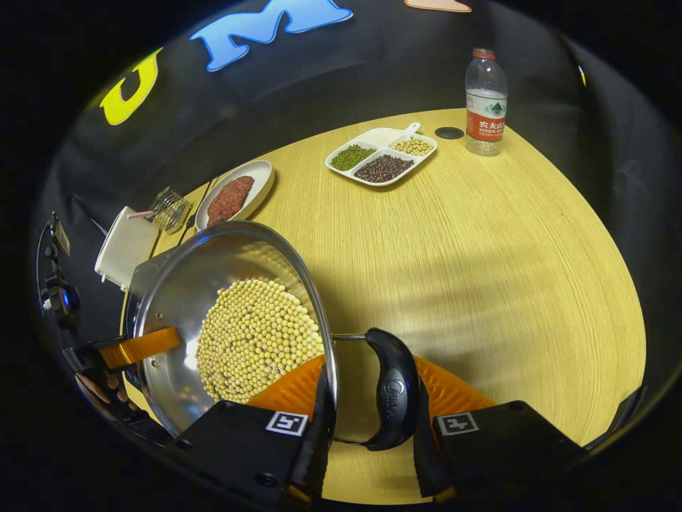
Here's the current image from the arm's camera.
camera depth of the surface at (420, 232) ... 246 mm
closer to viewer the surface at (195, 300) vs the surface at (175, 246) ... the surface at (195, 300)
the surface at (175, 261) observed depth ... 209 mm
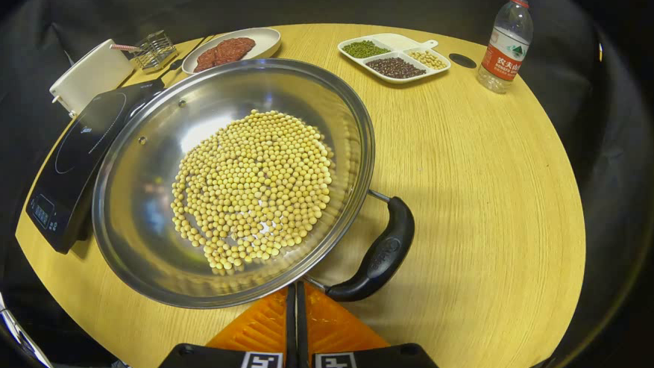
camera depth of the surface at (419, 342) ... 143 mm
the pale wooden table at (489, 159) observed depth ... 232 mm
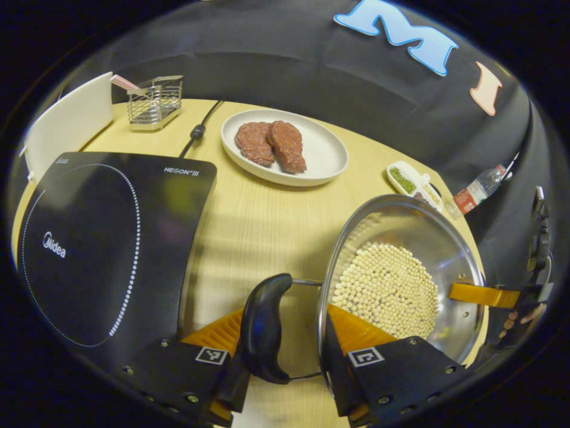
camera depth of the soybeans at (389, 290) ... 183 mm
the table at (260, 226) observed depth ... 206 mm
